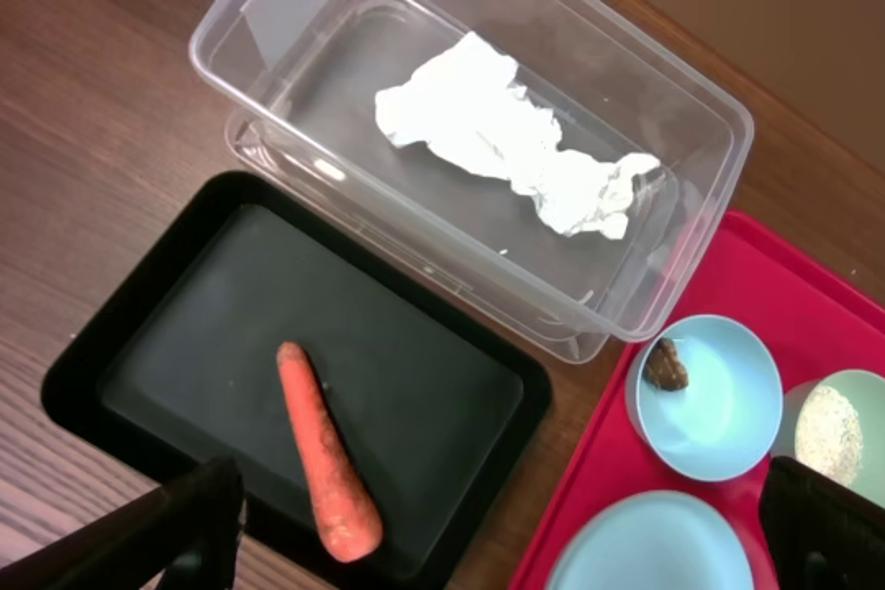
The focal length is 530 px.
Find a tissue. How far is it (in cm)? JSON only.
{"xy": [461, 108], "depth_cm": 39.2}
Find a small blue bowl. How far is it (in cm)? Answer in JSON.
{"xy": [708, 425], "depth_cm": 42.8}
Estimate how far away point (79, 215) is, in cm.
35.5
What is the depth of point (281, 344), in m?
0.370
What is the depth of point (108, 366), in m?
0.347
